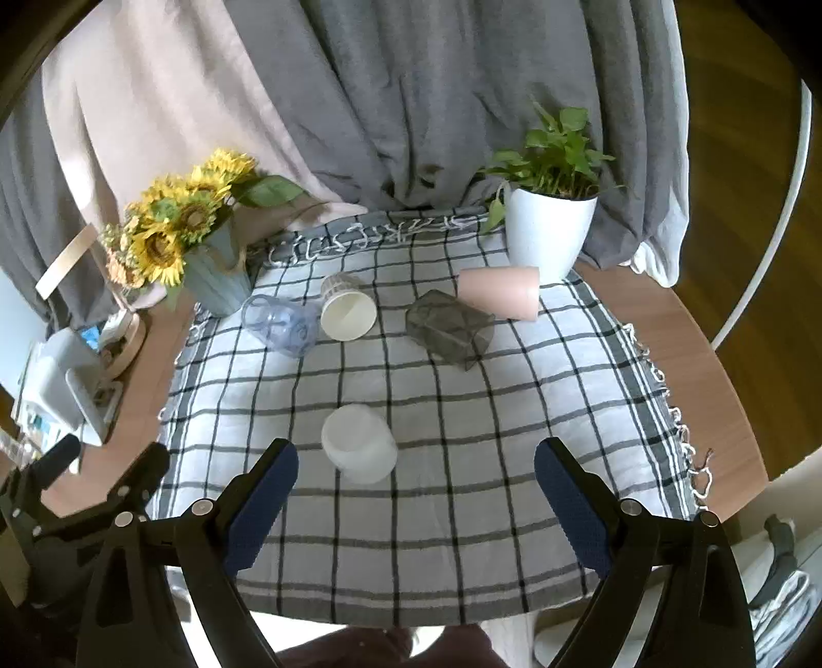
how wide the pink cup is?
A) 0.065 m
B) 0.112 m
A
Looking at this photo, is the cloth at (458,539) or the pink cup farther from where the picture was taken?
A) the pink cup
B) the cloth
A
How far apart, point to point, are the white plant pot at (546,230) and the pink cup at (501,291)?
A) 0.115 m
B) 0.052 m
A
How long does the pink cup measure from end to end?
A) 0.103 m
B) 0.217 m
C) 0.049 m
A
